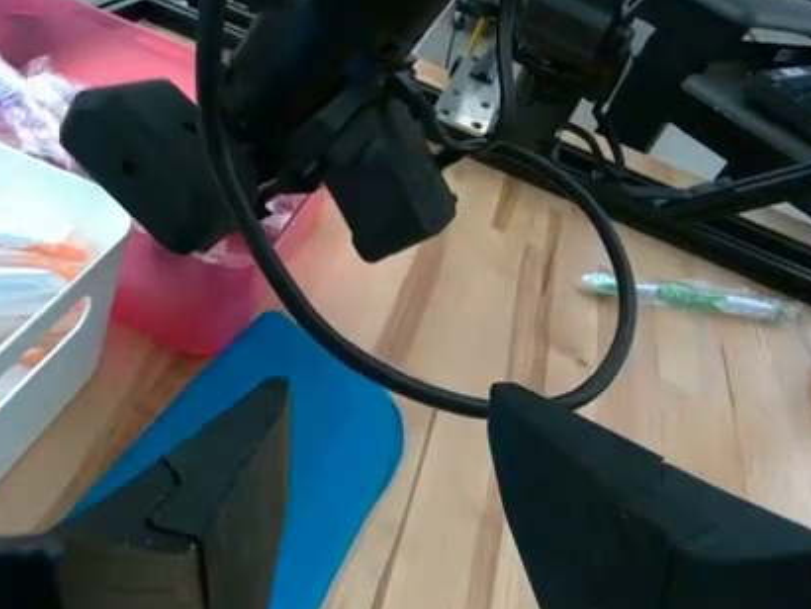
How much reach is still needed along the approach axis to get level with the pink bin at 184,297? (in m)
0.174
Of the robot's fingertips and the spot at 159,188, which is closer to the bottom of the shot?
the robot's fingertips
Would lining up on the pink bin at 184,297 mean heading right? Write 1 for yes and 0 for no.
0
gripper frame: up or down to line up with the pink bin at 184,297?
down
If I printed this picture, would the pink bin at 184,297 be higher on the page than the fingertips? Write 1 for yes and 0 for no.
1
